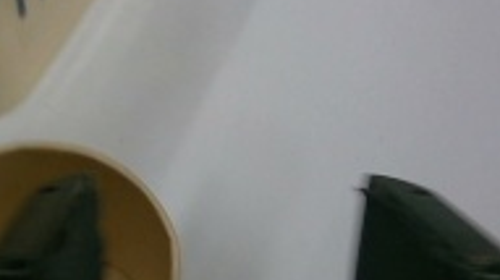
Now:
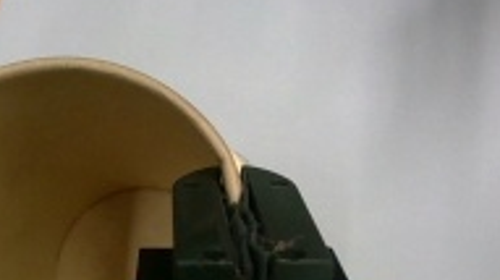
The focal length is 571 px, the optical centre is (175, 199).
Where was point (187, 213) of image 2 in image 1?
on the gripper
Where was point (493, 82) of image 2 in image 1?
out of view
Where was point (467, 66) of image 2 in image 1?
out of view
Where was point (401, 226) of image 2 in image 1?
out of view
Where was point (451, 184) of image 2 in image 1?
out of view
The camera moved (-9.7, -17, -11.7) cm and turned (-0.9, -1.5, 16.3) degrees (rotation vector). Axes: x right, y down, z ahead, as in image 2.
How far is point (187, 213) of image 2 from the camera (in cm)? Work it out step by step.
Match in image 1: it moves with the camera, so can't triangulate
Estimated depth ≈ 9.5 cm
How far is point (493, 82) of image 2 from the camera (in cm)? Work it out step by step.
Match in image 1: out of view, so can't triangulate
Estimated depth ≈ 42.2 cm
